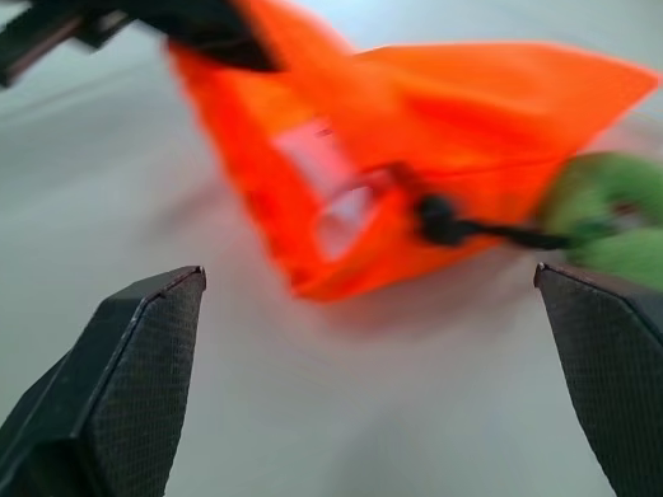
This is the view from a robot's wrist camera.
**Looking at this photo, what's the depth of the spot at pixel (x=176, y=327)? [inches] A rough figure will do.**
3 inches from the camera.

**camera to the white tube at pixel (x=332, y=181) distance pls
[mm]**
178 millimetres from the camera.

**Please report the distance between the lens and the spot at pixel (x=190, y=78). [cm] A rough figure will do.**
I'd say 20 centimetres.

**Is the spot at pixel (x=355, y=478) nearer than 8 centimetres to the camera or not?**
No.

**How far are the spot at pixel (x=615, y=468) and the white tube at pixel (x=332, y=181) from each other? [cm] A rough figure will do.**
Around 13 centimetres, point to point.

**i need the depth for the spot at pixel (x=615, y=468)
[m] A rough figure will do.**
The camera is 0.07 metres from the spot at pixel (x=615, y=468).

